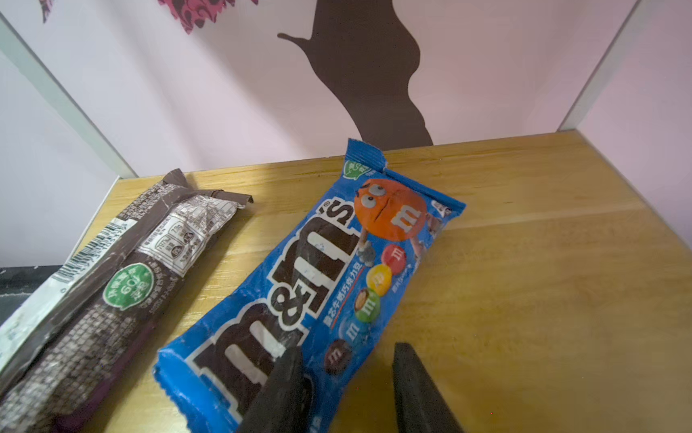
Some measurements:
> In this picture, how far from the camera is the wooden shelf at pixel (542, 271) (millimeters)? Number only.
117
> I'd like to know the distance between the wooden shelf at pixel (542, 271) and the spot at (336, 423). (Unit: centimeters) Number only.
10.0
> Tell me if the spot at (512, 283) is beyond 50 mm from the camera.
yes
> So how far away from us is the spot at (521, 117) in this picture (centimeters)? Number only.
18.8
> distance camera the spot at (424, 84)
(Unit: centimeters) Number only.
17.4
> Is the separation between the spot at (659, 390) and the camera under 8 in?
yes
